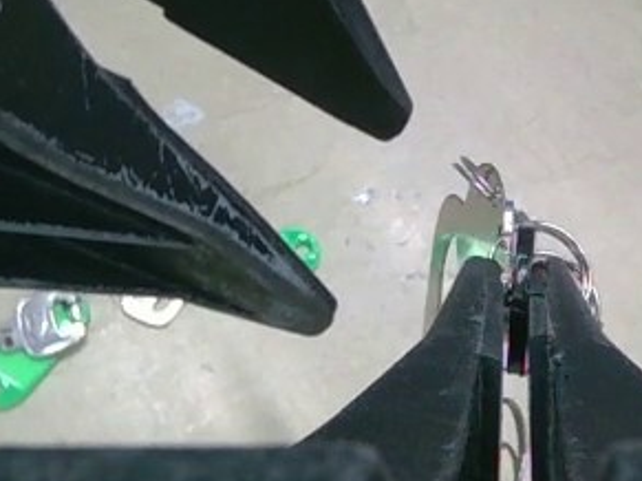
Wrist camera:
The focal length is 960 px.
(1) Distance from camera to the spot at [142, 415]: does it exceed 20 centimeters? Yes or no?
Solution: yes
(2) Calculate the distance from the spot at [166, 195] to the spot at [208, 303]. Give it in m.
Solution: I get 0.041 meters.
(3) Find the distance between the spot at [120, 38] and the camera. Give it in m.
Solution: Looks like 0.436 meters.
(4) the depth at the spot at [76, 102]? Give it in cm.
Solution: 13.8 centimeters.
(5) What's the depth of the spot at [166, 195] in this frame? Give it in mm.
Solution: The depth is 151 millimeters.
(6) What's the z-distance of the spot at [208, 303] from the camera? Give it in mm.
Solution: 188 millimeters.
